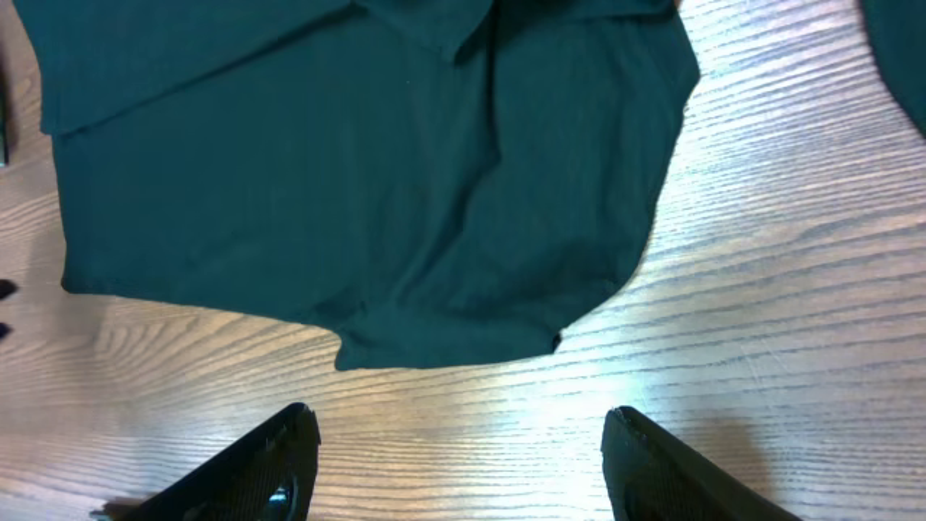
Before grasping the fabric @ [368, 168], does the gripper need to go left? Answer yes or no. Yes
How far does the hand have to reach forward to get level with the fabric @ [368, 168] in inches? 10.5 in
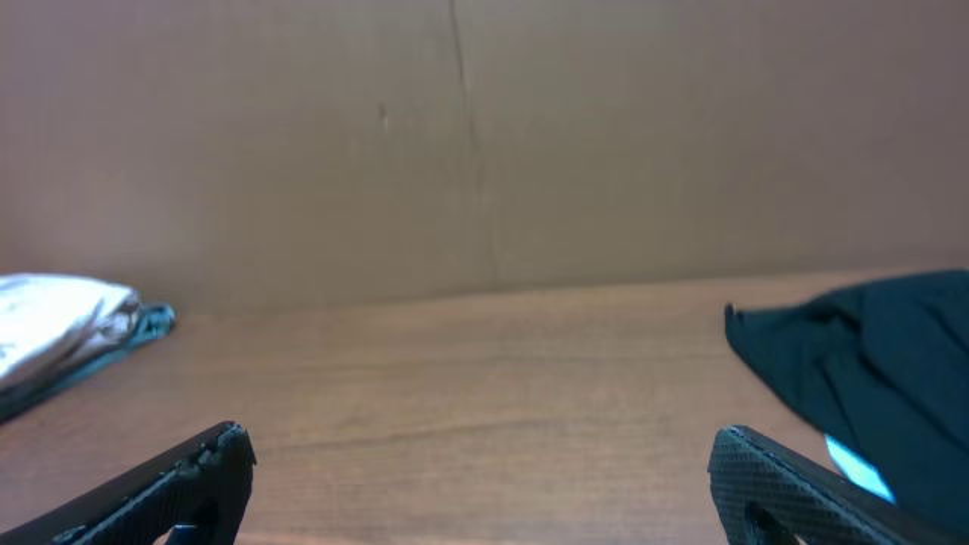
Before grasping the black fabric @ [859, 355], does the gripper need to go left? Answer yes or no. No
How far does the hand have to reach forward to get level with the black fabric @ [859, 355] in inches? 10.4 in
